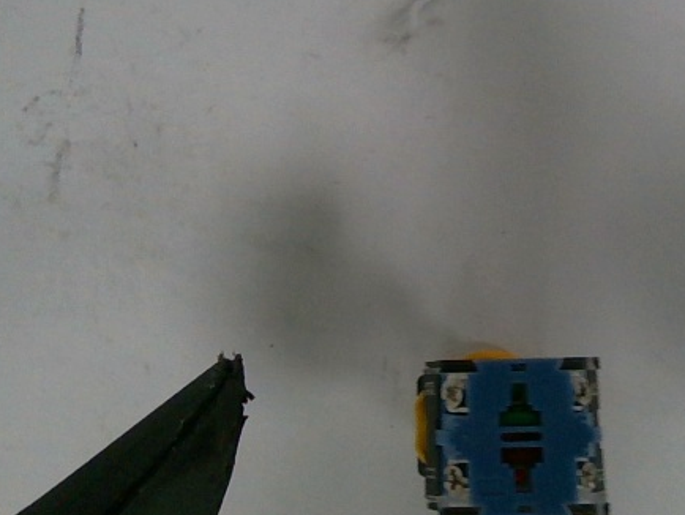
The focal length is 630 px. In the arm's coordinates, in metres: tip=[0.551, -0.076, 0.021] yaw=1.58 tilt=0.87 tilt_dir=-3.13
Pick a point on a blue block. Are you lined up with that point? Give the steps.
Blue block: pixel (515, 436)
Where the gripper would land if it went straight down: (481, 378)
Error right in the picture: about 0.006 m
Error up in the picture: about -0.010 m
Picture right, in the arm's axes = (cos(yaw), sin(yaw)) = (cos(1.58), sin(1.58)) = (-0.009, 1.000)
Picture up, in the arm's axes = (-sin(yaw), cos(yaw)) = (-1.000, -0.009)
Move = error right * picture right + error up * picture up = 0.006 * (-0.009, 1.000) + (-0.010) * (-1.000, -0.009) = (0.010, 0.006) m
Goal = tip + move = (0.551, -0.076) + (0.010, 0.006) = (0.561, -0.070) m
Distance to move = sqrt(0.010^2 + 0.006^2) = 0.012 m
Lined up (within 0.02 m)? 0.012 < 0.02, so yes
